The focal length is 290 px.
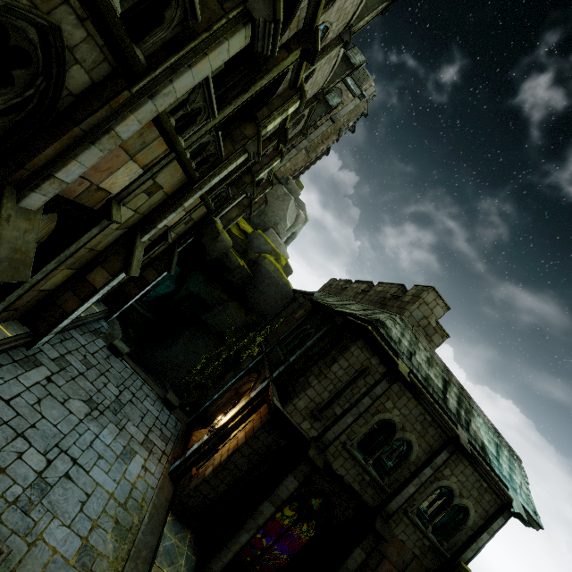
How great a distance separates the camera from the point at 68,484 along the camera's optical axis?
820 centimetres

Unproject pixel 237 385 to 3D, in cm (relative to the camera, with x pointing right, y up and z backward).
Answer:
(-261, -535, -1535)

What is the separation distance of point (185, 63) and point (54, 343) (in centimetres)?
1197

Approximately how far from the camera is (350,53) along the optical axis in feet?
76.9

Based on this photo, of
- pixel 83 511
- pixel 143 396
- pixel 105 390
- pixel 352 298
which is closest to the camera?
pixel 83 511

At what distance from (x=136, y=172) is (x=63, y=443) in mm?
8630

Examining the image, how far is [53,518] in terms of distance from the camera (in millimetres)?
7305

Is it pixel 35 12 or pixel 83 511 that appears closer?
pixel 35 12

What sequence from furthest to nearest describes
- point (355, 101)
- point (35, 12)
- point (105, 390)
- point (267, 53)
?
point (355, 101) > point (105, 390) > point (267, 53) > point (35, 12)

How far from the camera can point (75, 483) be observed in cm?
840

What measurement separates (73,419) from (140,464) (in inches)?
118

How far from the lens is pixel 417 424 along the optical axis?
35.6 ft

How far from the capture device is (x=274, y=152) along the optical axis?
56.4 ft

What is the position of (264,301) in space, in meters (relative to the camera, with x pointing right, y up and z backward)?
(-1.69, -1.26, -23.00)

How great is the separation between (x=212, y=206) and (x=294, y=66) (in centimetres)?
793

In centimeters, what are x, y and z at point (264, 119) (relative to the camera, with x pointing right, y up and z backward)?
(-82, 648, -1112)

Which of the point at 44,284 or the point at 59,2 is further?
the point at 44,284

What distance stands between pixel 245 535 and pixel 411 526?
6.47m

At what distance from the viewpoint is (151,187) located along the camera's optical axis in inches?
362

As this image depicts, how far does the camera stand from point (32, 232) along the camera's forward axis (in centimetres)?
549

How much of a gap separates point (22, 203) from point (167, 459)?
1146cm

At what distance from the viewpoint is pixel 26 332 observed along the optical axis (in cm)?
1015

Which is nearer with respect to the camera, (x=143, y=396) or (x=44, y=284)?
(x=44, y=284)
